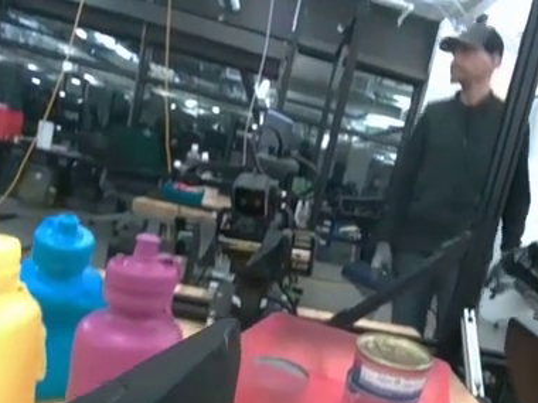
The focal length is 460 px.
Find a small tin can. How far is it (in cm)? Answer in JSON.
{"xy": [391, 365], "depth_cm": 46.8}
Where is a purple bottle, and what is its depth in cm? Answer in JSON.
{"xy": [128, 331], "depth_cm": 30.9}
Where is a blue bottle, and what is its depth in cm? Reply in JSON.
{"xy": [61, 277], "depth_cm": 40.3}
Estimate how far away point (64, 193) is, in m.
4.284
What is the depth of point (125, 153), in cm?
402.9
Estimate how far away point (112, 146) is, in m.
4.031
